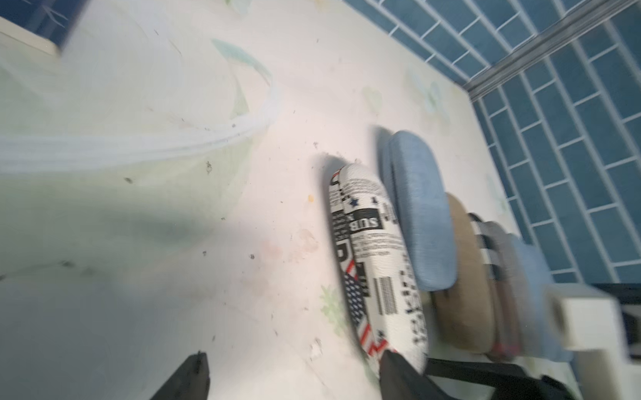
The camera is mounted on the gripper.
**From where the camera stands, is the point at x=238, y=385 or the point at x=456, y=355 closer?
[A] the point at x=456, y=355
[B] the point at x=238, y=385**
[B] the point at x=238, y=385

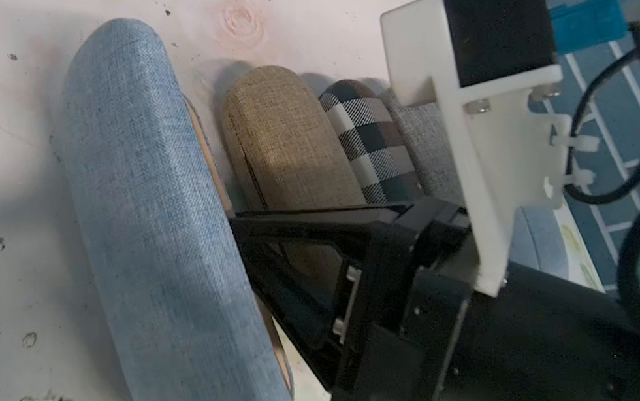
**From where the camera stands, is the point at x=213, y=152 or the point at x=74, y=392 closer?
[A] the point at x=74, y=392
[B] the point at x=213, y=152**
[A] the point at x=74, y=392

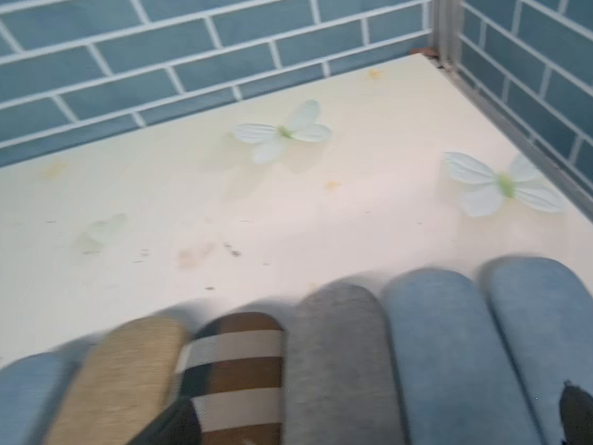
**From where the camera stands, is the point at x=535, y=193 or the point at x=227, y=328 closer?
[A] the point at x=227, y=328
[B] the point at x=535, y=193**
[A] the point at x=227, y=328

